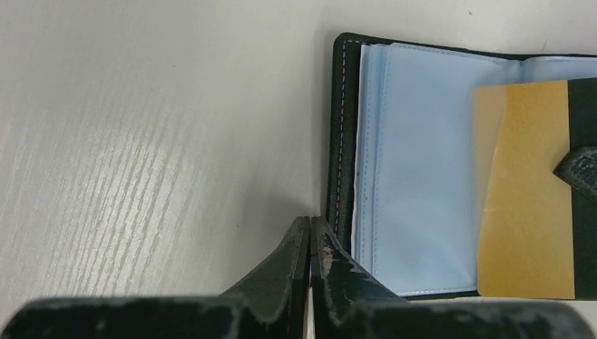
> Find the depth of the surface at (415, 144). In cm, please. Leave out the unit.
15.0
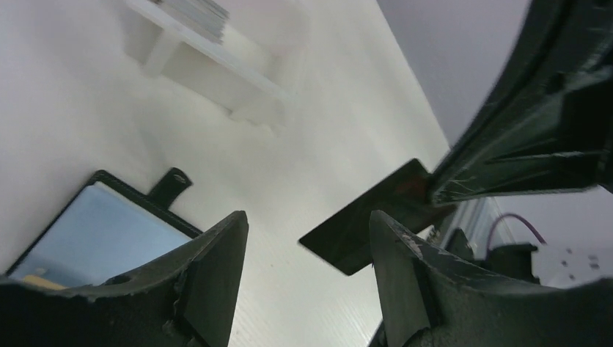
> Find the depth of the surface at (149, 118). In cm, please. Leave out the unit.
28.5
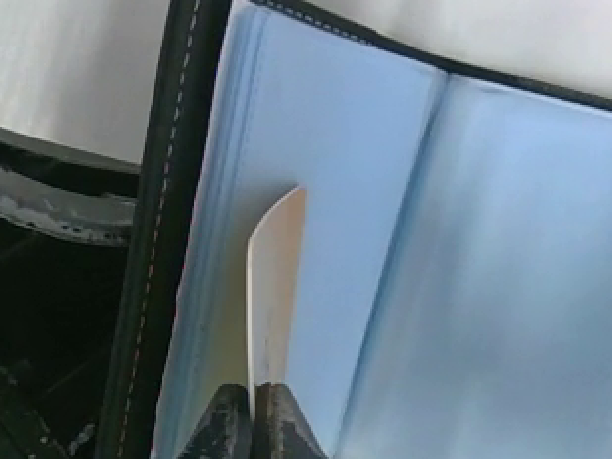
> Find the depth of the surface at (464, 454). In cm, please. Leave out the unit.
20.6
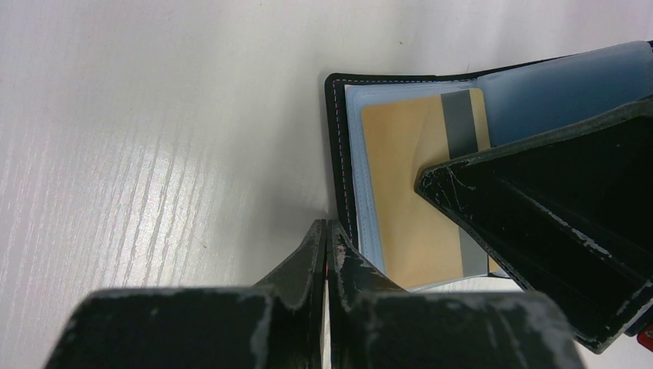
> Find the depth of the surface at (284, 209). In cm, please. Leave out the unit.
14.8
